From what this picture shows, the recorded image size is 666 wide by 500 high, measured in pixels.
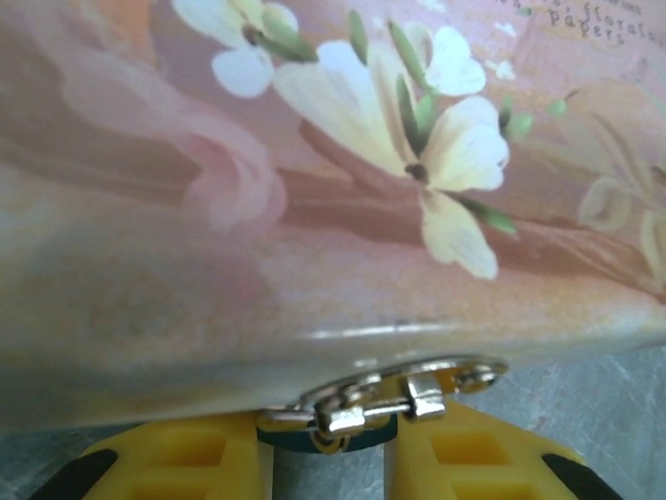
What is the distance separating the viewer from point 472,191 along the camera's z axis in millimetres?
66

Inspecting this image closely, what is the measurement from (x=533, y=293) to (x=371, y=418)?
0.030m

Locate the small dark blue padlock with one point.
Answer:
(327,442)

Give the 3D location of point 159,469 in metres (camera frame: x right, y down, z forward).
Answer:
(-0.024, 0.031, 0.059)

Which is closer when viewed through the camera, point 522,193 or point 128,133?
point 128,133

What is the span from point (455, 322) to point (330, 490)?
7.7 centimetres

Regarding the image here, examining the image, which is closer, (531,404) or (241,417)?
(241,417)

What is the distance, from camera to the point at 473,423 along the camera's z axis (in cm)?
7.4

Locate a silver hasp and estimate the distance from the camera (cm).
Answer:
[398,393], 6.4 cm

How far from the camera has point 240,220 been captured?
2.02 inches

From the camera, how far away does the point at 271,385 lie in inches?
2.19

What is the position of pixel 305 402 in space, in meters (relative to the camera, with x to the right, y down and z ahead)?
(-0.004, 0.022, 0.063)

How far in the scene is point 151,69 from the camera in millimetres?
49

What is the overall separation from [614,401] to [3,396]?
0.637ft

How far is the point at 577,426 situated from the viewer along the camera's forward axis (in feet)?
0.510

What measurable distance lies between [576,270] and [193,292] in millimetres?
57

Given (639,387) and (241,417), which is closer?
(241,417)

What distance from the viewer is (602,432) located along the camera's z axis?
160mm

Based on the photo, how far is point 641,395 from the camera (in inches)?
6.95
